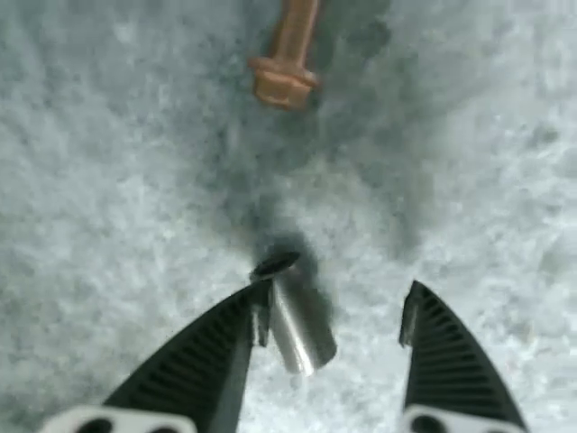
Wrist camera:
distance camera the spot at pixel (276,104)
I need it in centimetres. ~11.2 cm
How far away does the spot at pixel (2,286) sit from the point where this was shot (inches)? ~4.9 in
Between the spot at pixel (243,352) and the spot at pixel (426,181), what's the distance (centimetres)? ~7.4 cm
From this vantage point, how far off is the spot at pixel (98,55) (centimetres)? ~10.9 cm
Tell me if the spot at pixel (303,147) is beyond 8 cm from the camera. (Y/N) Y
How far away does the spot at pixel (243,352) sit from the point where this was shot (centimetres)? ~10.7 cm
